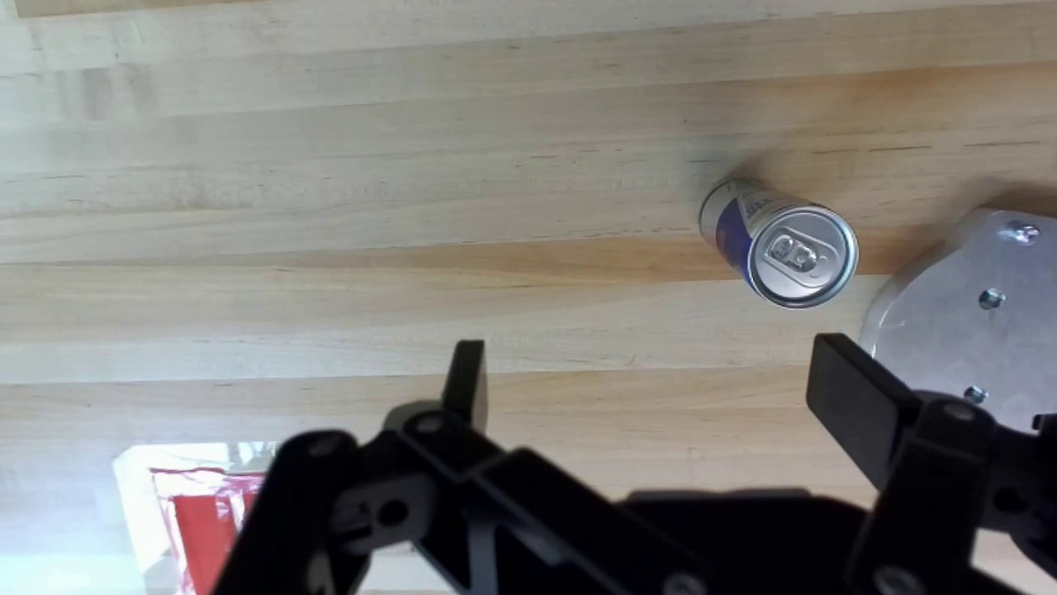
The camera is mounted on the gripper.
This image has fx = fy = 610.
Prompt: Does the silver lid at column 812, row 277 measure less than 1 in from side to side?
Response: No

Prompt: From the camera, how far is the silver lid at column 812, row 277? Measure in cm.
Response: Around 29 cm

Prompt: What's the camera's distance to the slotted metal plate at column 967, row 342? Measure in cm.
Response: Around 42 cm

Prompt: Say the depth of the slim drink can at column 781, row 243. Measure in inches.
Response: Around 11 in

